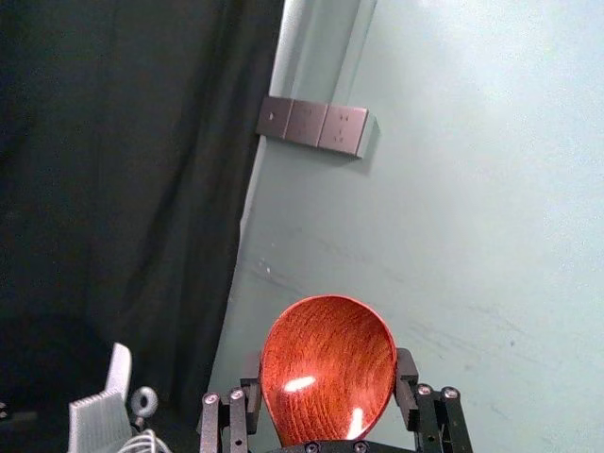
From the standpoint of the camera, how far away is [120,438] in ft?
0.780

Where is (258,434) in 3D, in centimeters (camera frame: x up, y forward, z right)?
(-48.8, 86.9, -10.2)

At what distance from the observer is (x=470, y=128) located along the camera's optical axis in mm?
625

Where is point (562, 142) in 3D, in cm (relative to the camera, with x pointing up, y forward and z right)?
(12.9, 55.4, 39.3)

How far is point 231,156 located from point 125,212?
0.839 feet

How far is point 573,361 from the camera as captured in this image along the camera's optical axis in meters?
0.546

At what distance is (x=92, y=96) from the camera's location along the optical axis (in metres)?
0.658

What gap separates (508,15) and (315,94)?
367mm

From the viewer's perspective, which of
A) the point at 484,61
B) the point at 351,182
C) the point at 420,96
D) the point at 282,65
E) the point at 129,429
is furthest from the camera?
the point at 282,65

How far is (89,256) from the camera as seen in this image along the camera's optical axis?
75.4 cm

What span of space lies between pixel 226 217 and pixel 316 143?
27.4 cm

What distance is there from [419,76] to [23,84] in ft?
2.199

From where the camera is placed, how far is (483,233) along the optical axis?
0.614 m

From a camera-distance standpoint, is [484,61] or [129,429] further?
[484,61]

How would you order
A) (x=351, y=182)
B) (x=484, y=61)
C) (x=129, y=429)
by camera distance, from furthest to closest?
(x=351, y=182) > (x=484, y=61) > (x=129, y=429)

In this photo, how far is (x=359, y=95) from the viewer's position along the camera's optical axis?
74.0 centimetres

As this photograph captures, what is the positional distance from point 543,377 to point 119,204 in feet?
2.660

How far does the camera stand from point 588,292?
53.7cm

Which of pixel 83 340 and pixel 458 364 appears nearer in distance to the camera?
pixel 458 364

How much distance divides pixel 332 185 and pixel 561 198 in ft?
1.297

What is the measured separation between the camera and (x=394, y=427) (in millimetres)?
690

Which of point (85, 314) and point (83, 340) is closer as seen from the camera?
point (83, 340)

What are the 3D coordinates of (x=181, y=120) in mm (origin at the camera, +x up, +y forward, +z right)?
(222, 767, -248)
